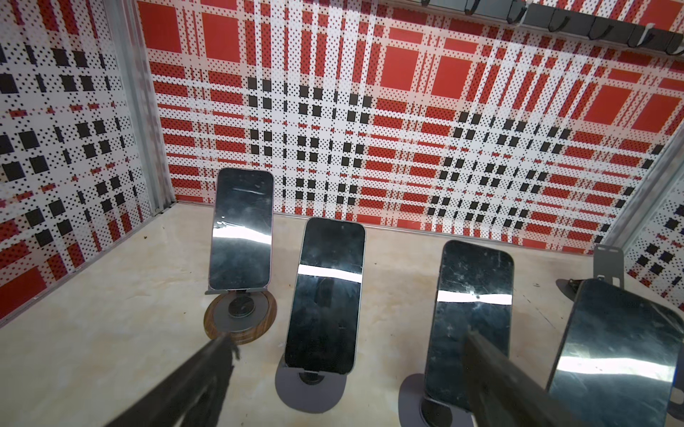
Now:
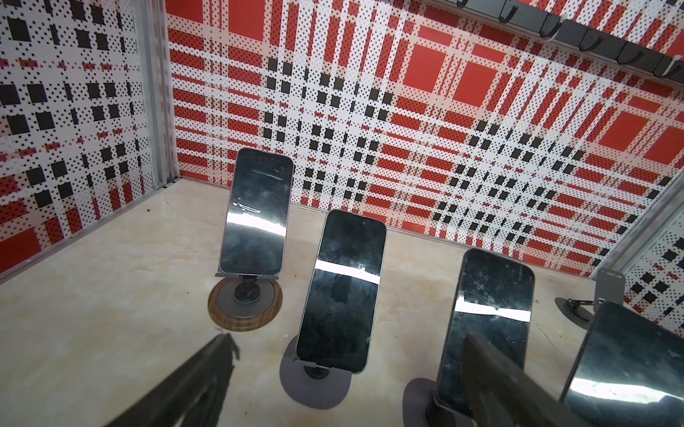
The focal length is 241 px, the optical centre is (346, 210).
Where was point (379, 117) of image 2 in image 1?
[362, 121]
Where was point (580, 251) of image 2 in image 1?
[580, 229]
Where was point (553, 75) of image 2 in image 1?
[528, 58]
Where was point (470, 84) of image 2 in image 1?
[447, 78]
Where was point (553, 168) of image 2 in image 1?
[541, 149]
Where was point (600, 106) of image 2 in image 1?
[580, 82]
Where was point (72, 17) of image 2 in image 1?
[56, 65]
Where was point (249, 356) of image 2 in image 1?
[245, 368]
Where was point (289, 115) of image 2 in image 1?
[274, 129]
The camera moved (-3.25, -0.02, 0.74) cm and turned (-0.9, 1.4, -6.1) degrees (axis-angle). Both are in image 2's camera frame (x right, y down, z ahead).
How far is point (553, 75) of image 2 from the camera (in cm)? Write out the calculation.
Match in image 1: (528, 58)
Lens distortion: small, but non-square pixels can throw off triangulation
Depth by eye ≈ 49.9 cm
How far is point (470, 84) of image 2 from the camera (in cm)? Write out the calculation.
Match in image 1: (447, 78)
Lens distortion: small, but non-square pixels can throw off triangulation
Depth by eye ≈ 51.3 cm
